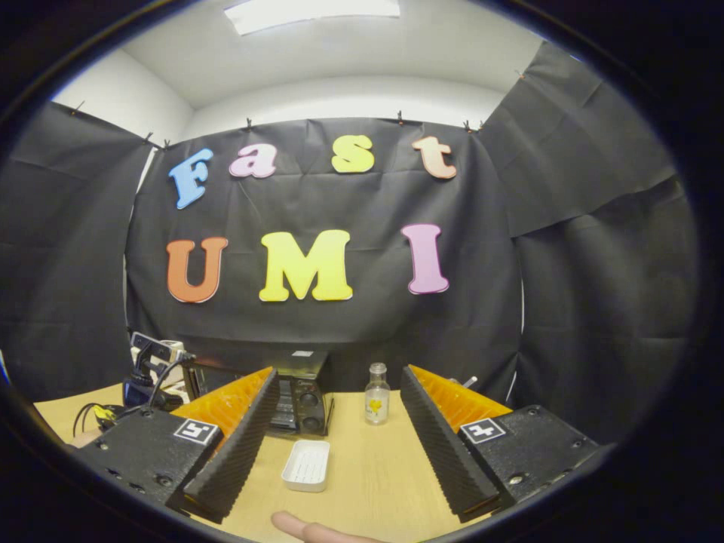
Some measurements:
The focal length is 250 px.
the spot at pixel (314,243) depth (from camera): 98 cm.
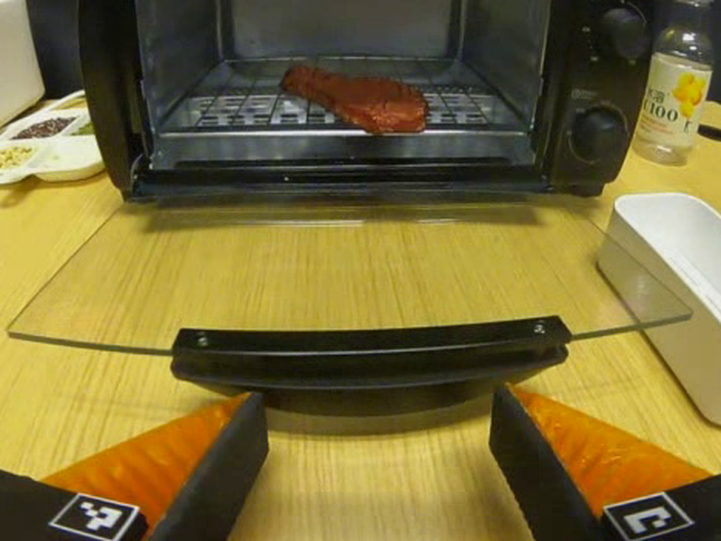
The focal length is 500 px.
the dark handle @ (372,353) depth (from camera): 15 cm.
